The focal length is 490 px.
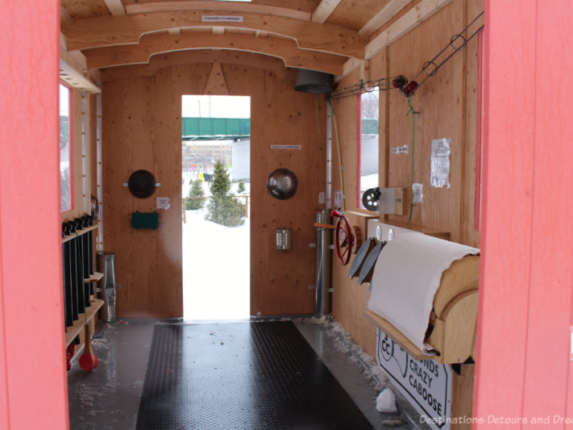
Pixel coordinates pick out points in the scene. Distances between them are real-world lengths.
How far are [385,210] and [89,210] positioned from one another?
11.0 ft

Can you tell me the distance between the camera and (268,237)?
20.9ft

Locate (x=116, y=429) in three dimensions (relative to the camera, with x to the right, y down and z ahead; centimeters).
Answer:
(-123, 155, 352)

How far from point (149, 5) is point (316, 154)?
2.84 m

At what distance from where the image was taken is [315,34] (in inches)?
182

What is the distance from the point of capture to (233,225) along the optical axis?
17.5 meters

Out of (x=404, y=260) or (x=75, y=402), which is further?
(x=75, y=402)

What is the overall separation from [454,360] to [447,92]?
1759mm

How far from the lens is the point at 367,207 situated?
4551mm

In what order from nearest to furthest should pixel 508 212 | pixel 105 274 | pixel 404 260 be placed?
pixel 508 212, pixel 404 260, pixel 105 274

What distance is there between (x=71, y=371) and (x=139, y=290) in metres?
1.73

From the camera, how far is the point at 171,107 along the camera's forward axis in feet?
20.1

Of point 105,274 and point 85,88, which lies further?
point 105,274

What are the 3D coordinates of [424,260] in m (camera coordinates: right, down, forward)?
(0.73, 0.24, 2.58)

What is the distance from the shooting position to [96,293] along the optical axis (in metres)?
5.67

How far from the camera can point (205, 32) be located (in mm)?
5374

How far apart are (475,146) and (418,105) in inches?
37.9

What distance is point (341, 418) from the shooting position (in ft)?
12.1

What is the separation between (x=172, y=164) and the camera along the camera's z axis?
615 cm

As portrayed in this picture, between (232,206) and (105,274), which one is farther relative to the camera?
(232,206)

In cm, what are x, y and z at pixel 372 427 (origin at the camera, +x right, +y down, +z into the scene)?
(63, 155, 356)

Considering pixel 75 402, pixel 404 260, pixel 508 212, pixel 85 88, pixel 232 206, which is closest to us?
pixel 508 212

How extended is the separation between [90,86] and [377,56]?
113 inches
